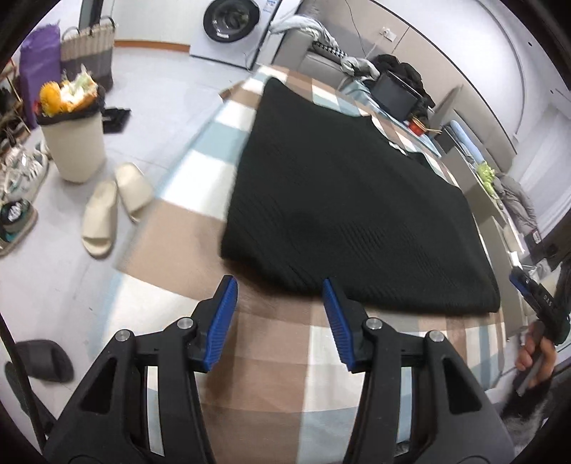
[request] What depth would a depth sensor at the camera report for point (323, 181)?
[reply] Depth: 238 millimeters.
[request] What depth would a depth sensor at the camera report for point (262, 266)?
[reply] Depth: 162 millimeters.
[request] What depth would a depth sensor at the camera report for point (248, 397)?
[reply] Depth: 116 millimeters.
